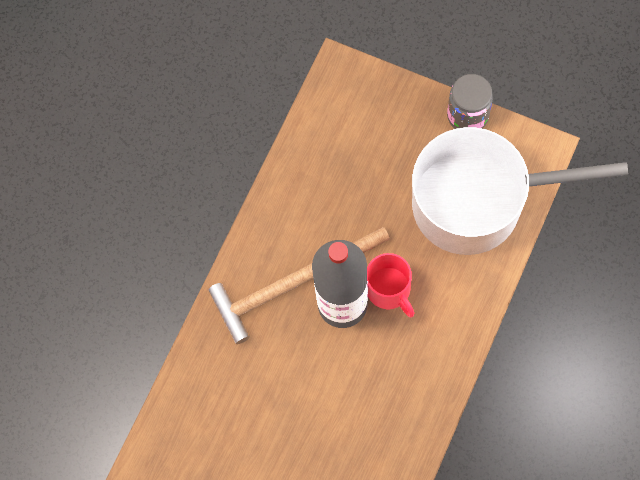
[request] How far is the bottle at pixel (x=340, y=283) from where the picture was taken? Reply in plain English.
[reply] It's 2.09 m away.
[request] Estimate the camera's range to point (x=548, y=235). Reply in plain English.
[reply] It's about 3.08 m away.
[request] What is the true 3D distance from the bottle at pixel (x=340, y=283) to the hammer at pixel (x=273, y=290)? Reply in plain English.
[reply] roughly 0.26 m
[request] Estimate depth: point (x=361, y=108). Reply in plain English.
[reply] The depth is 2.45 m.
